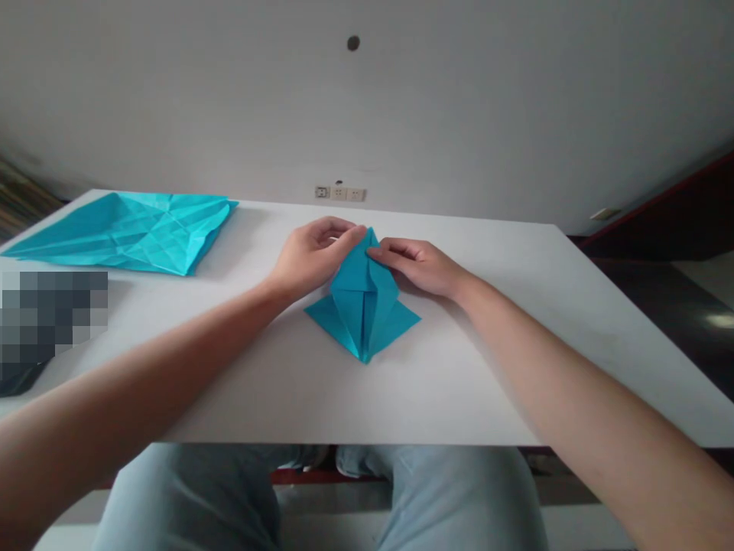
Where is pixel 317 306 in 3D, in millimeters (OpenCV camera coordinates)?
(-64, 51, 292)

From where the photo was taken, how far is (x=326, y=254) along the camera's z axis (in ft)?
0.810

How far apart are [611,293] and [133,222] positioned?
0.741 metres

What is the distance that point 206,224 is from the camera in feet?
1.112

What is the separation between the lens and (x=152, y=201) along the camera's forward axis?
36.0 centimetres

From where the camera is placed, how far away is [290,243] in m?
0.240

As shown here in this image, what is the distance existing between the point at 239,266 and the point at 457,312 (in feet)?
1.008

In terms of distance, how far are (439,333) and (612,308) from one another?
0.896 feet

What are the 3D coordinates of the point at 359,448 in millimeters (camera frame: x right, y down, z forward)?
(-19, 570, 579)

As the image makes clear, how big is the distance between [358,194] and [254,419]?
1238mm

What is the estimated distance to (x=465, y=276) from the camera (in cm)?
27.8

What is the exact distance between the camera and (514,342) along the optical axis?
0.817 feet

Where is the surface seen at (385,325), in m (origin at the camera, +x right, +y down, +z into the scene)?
(0.021, 0.076, 0.274)

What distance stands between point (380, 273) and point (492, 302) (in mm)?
124

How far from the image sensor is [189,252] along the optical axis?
0.303 metres

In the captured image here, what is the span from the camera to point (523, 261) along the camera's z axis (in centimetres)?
42.6

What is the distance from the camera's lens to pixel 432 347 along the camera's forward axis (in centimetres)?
27.7

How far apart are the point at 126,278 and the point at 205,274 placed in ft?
0.291
